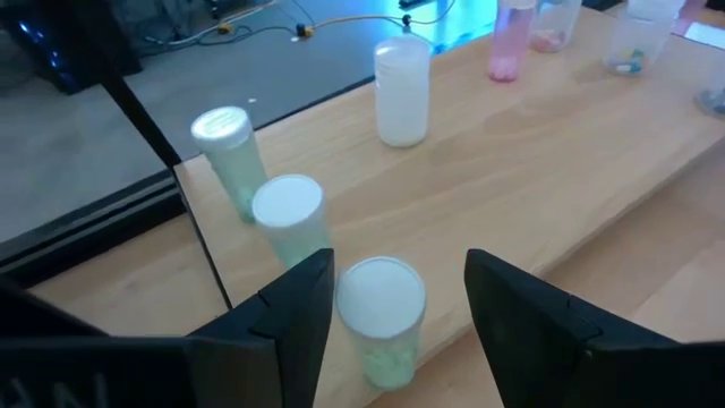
(1) Starting at the white bottle at <401, 51> and applying the offset to the small pale bottle at <222, 132> twice, on which side of the small pale bottle at <222, 132> do you land, left or right?
Solution: left
(2) If a caption for this image read 'the white bottle at <401, 51> is on the left, the small pale bottle at <222, 132> is on the right', would the caption contain an error?
Solution: yes
